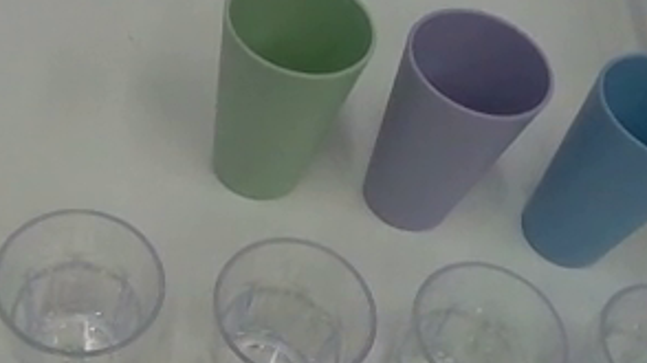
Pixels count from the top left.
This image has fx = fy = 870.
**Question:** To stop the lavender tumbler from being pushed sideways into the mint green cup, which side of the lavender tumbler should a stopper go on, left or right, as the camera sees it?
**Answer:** left

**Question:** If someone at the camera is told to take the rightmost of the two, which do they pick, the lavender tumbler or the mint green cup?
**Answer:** the lavender tumbler

